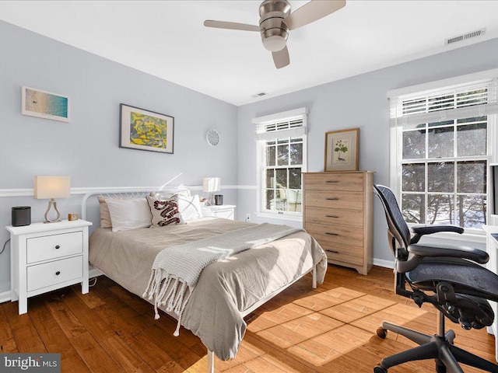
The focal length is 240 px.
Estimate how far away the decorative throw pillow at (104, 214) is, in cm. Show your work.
Edges: (103, 196), (106, 228)
Real size ~ 36.5 cm
Size in pixels = sqrt((106 - 103)**2 + (228 - 196)**2) = 32 px
Depth = focal length * real size / size in pixels = 240 * 36.5 / 32 = 273.8 cm
